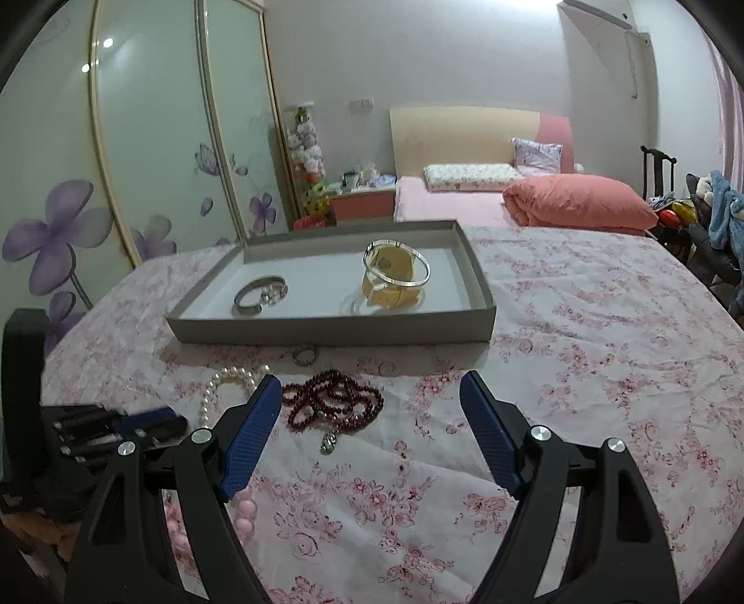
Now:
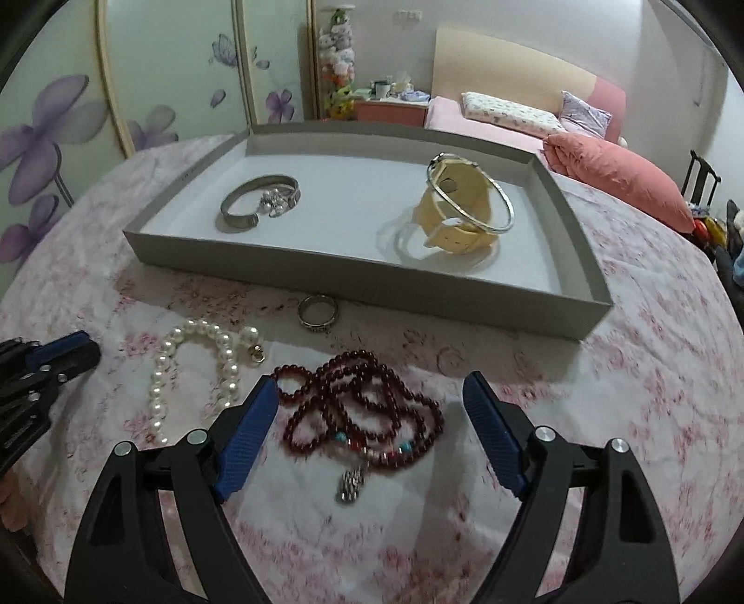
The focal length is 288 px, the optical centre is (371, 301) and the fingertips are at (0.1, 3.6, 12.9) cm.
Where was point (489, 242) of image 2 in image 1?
[416, 294]
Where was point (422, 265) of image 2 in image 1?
[366, 316]
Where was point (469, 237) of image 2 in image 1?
[393, 294]
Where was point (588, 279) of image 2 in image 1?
[485, 299]
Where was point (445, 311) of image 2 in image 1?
[380, 340]
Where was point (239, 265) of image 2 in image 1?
[252, 334]
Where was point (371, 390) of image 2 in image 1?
[338, 389]
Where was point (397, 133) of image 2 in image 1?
[350, 232]
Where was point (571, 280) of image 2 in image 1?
[477, 304]
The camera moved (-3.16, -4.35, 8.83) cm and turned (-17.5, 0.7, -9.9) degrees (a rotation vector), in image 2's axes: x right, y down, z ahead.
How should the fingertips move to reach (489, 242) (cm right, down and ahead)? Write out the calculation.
Same point in image 1: (416, 294)
Lens distortion: too large to triangulate
Depth by eye ≈ 17.7 cm
Right of the camera ≈ 7.8 cm
Down from the camera ≈ -3.9 cm
Offset = (right, down, depth) - fingertips = (7.8, -3.9, 17.7) - (0.1, 3.6, 12.9) = (7.7, -7.5, 4.8) cm
Between the fingers? no
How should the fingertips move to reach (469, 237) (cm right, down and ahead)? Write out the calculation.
Same point in image 1: (393, 294)
Lens distortion: small
With the camera's turn undone = (393, 294) rotated by (17.5, -0.7, 9.9) degrees = (399, 207)
Shift in x = 399 - 469 = -70 px
Pixels from centre = 399 - 371 = 28 px
Depth = (focal length × move right - pixels from centre × move ahead) / shift = (288 × (-3.16) - 28 × 8.83) / (-70) = (-910.08 - 247.24) / (-70) = -1157.32 / (-70) = 16.5 cm
Right of the camera ≈ 6.0 cm
Down from the camera ≈ -4.0 cm
Offset = (right, down, depth) - fingertips = (6.0, -4.0, 16.5) - (0.1, 3.6, 12.9) = (5.9, -7.6, 3.6) cm
Between the fingers? no
